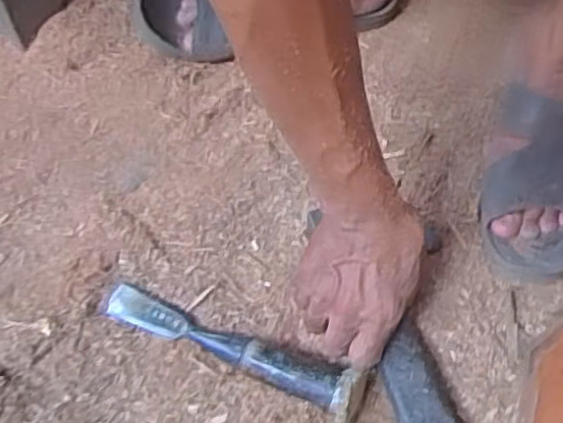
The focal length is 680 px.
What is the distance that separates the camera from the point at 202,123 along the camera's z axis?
67.3 centimetres

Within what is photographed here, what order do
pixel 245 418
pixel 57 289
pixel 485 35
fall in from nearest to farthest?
pixel 245 418, pixel 57 289, pixel 485 35

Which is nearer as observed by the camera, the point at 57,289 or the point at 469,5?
the point at 57,289

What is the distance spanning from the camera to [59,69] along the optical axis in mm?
685

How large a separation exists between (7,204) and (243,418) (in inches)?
11.42

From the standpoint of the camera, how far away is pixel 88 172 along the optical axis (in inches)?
25.56

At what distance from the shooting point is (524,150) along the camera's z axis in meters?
0.585

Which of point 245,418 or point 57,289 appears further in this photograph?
point 57,289

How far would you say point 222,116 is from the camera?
677mm

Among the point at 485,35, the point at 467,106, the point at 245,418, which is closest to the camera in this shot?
the point at 245,418

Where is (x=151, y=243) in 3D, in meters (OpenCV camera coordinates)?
(-0.114, 0.029, 0.624)

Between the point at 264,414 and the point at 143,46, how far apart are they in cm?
37.4

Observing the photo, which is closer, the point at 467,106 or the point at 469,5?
the point at 467,106

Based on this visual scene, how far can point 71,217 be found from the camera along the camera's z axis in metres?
0.636

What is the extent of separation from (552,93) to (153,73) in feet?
1.231

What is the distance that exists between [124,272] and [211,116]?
17.2 cm

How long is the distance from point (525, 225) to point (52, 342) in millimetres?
416

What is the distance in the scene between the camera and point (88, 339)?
583mm

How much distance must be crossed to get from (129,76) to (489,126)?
13.83 inches

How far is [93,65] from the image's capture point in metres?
0.684

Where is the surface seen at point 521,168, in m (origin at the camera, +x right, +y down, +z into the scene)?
(0.210, -0.038, 0.581)

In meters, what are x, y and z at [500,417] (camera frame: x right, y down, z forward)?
(0.172, 0.162, 0.514)

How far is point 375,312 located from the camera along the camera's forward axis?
50.5 cm
